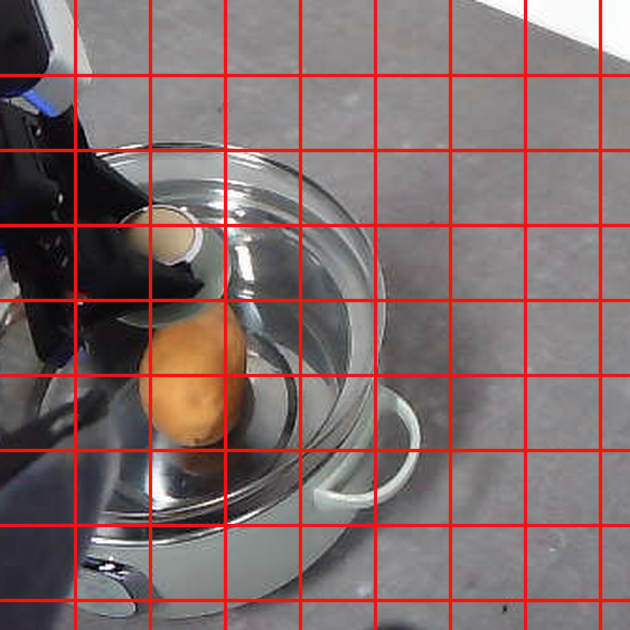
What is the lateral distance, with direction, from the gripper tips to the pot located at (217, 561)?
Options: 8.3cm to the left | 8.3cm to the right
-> 8.3cm to the left
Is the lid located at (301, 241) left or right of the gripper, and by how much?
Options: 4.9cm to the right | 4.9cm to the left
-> 4.9cm to the left
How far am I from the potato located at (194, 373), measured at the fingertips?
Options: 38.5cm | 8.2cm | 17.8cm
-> 38.5cm
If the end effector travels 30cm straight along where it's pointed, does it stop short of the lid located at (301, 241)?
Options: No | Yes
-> Yes
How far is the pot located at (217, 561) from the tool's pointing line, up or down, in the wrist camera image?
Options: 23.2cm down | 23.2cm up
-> 23.2cm down
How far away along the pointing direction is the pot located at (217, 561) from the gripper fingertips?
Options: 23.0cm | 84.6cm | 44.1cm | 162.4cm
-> 23.0cm
